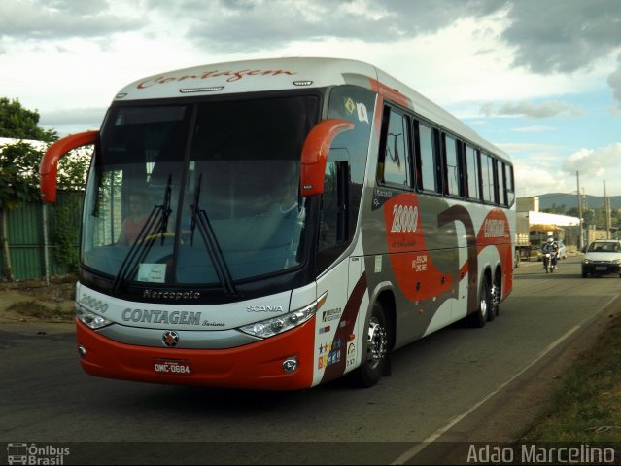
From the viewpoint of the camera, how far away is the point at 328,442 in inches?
253

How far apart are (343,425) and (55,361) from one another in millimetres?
5306

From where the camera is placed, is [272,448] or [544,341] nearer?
[272,448]

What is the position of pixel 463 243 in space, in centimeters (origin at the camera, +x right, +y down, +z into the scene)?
(250, 18, 1285)

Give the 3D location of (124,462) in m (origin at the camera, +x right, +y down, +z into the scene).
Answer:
(-1.37, 1.69, 5.78)

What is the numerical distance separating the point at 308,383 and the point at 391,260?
252cm

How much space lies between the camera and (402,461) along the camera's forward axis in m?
5.82

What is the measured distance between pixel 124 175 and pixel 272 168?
4.79 ft

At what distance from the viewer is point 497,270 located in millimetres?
16221

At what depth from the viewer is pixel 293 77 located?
7.57m

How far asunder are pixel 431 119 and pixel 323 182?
5042 mm

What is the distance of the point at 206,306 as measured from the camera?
6.80 metres

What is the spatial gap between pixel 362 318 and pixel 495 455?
246 centimetres

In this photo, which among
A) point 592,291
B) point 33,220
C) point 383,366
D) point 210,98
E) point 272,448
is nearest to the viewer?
point 272,448

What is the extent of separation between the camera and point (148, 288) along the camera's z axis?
700cm

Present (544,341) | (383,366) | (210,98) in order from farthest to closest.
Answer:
(544,341), (383,366), (210,98)

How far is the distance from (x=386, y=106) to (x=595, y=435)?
437cm

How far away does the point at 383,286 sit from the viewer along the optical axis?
28.7 feet

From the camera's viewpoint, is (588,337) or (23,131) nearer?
(588,337)

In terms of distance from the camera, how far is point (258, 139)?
723cm

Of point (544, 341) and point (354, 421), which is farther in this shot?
point (544, 341)

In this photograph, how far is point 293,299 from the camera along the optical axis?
22.2 feet

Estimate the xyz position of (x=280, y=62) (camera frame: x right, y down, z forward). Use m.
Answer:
(-0.31, -1.74, 8.03)
